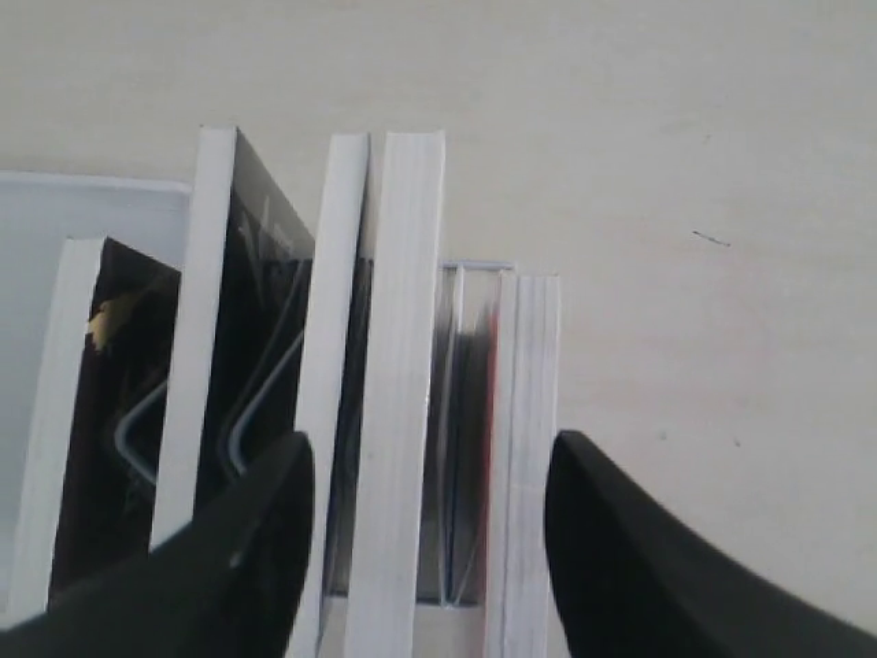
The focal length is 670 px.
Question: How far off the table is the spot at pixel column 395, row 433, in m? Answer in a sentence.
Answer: It's 0.213 m up.

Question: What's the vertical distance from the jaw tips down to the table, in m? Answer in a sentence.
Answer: I'd estimate 0.271 m.

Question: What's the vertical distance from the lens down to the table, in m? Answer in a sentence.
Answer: It's 0.395 m up.

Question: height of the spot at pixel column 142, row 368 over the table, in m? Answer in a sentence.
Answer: Its height is 0.174 m.

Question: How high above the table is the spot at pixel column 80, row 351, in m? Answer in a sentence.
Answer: It's 0.212 m up.

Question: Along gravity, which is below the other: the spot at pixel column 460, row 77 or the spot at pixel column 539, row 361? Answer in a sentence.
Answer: It's the spot at pixel column 460, row 77.

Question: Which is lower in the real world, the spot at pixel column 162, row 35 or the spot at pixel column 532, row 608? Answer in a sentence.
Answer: It's the spot at pixel column 162, row 35.

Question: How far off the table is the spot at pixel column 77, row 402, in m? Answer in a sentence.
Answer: It's 0.210 m up.

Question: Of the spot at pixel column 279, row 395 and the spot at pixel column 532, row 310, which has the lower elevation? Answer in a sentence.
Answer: It's the spot at pixel column 279, row 395.

